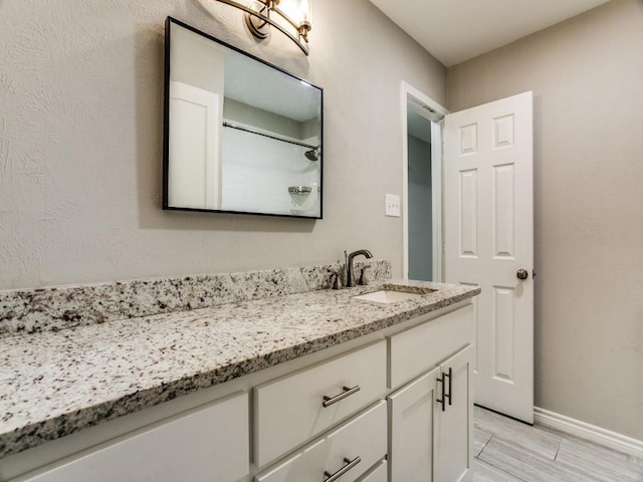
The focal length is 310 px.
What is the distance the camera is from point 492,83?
2.13 metres

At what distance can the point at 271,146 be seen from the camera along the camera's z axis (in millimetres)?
1204

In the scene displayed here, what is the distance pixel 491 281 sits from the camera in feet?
6.59

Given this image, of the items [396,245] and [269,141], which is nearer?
[269,141]

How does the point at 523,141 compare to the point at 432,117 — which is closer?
the point at 523,141

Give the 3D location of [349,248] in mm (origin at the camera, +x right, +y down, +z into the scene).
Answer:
(137, 37, 1554)

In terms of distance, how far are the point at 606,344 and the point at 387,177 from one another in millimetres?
1504

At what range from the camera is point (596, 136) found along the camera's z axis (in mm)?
1744

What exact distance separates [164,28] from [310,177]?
69 centimetres

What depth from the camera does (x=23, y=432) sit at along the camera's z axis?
1.16 feet

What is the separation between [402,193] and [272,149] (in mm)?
971

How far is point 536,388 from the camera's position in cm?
194

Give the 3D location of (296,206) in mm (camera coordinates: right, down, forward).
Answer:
(-101, -142, 1290)

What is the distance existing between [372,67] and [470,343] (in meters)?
1.47

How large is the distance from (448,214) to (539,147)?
0.66 m

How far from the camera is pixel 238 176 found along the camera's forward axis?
1.10 metres

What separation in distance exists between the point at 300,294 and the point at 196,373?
0.75 meters

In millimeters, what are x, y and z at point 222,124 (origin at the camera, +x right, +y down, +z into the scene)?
(-332, -393, 1055)

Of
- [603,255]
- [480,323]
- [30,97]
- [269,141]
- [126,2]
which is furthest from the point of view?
[480,323]

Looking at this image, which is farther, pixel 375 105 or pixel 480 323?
pixel 480 323

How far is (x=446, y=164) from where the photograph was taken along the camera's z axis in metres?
2.24

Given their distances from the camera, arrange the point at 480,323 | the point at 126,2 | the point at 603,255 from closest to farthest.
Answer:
the point at 126,2, the point at 603,255, the point at 480,323

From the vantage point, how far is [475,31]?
192 cm
